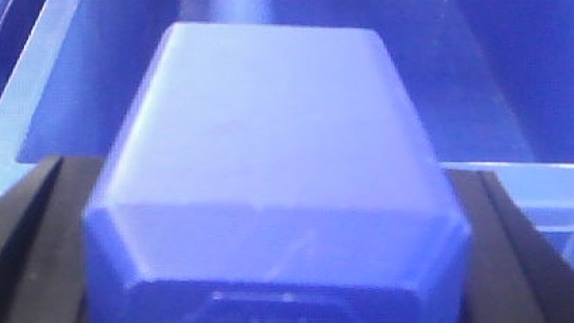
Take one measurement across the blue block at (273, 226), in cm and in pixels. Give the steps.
Real size: about 4.0 cm
Endpoints: (85, 226), (468, 226)
Size in the image = 468 - 85 = 383 px
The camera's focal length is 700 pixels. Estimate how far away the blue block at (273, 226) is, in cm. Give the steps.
Distance from the camera = focal length * real size / size in the image = 700 * 4.0 / 383 = 7.3 cm
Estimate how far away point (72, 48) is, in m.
0.38
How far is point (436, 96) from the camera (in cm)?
58.7
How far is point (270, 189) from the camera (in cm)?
7.7
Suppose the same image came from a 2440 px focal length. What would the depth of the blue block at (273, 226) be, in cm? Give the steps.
Distance from the camera = focal length * real size / size in the image = 2440 * 4.0 / 383 = 25.5 cm
